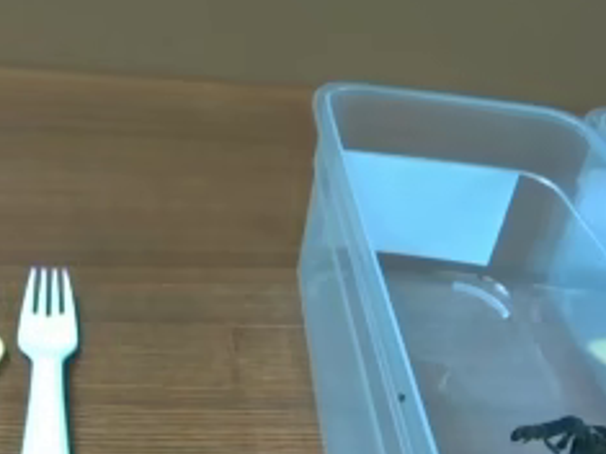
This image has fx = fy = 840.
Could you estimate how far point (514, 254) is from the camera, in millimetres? 457 mm.
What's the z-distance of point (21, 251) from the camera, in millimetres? 404 mm.
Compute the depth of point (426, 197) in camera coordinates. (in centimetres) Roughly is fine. 44 cm.
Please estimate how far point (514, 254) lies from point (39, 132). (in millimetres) 286 mm.
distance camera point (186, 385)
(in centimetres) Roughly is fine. 35 cm.
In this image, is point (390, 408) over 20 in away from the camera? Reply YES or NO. NO.
